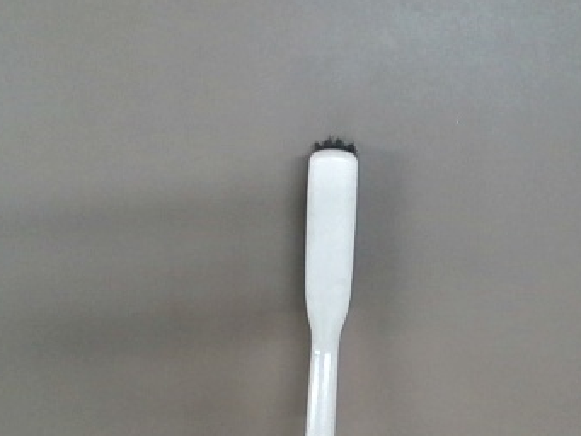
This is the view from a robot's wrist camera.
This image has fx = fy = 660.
The camera depth at the brush at 326,288 is 54.0 cm.
Point 373,94 is at a depth of 55.0 cm.
Point 363,94 is at a depth of 55.1 cm.
